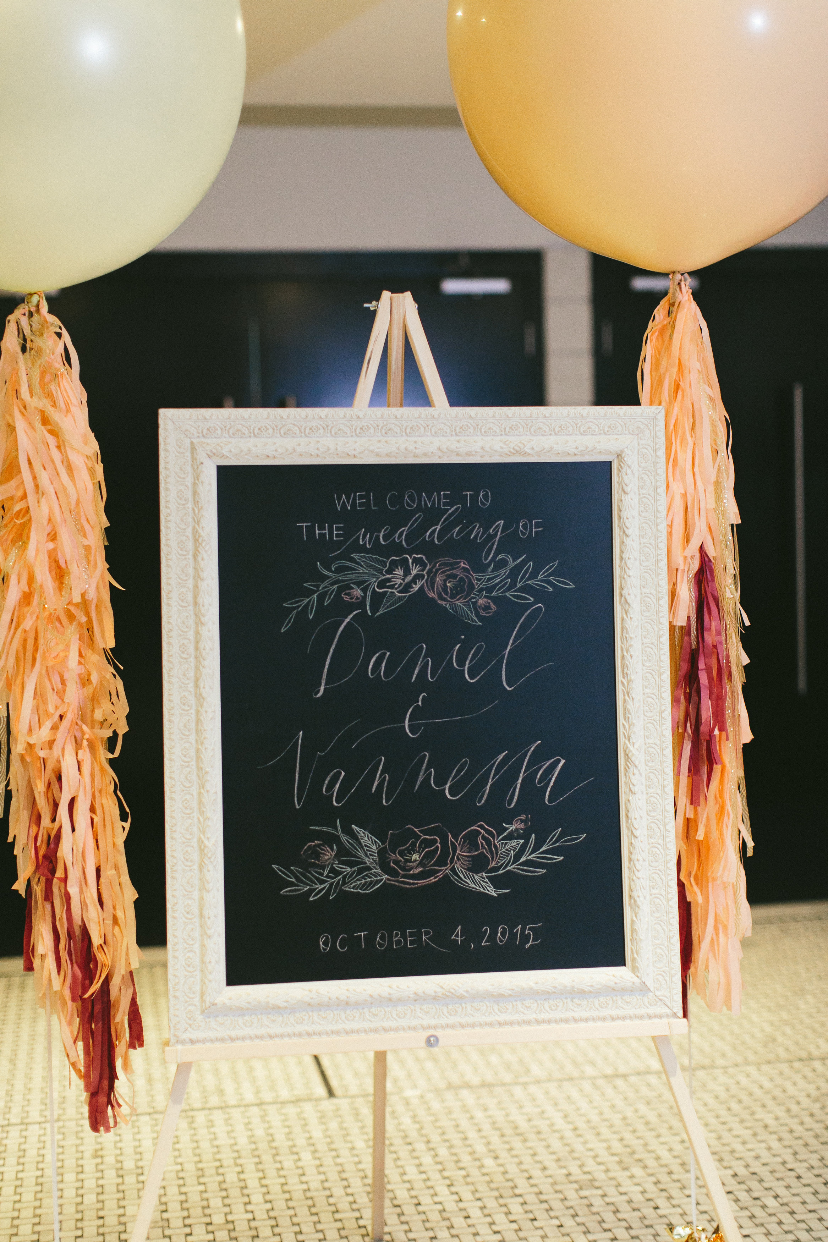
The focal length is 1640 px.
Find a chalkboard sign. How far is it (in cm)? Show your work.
Pixel: (414, 727)
Edges: (414, 414), (418, 1040)
Size in the image = √((418 - 414)² + (1040 - 414)²) = 626 px
True size ≈ 74.3 cm
Distance = focal length × true size / size in the image = 1640 × 74.3 / 626 = 194.7 cm
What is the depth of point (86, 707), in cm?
204.0
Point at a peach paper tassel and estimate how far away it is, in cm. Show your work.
Pixel: (703, 640)
Edges: (683, 277), (723, 1007)
Size in the image = √((723 - 683)² + (1007 - 277)²) = 731 px
True size ≈ 92.7 cm
Distance = focal length × true size / size in the image = 1640 × 92.7 / 731 = 208.0 cm
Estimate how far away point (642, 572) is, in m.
1.972
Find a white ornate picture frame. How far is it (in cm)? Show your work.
Pixel: (200, 745)
Edges: (399, 412), (418, 1043)
Size in the image = √((418 - 399)² + (1043 - 412)²) = 631 px
True size ≈ 73.8 cm
Distance = focal length × true size / size in the image = 1640 × 73.8 / 631 = 191.8 cm
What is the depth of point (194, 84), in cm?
190.9
